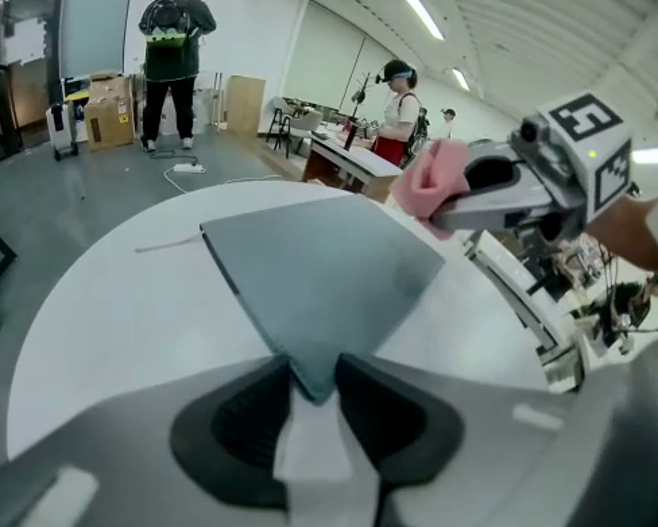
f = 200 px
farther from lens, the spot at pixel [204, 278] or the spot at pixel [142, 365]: The spot at pixel [204, 278].
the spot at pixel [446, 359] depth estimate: 0.15 m.
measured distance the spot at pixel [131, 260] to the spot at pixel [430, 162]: 0.24 m.
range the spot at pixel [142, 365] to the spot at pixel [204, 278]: 0.07 m.
